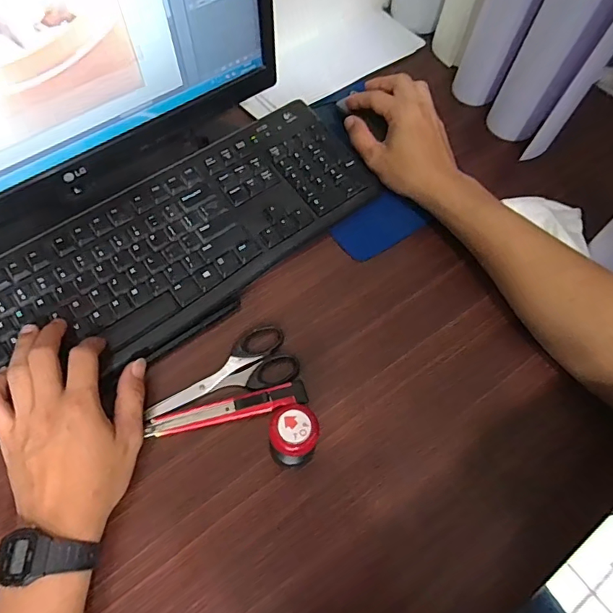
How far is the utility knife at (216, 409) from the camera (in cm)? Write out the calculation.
Edge pixels: (145, 431), (305, 390)
Real size across the view ≈ 14.0 cm
Size in the image = √((305 − 145)² + (431 − 390)²) = 165 px
Focal length ≈ 470 px
Distance = focal length × real size ÷ size in the image = 470 × 14.0 ÷ 165 = 39.9 cm
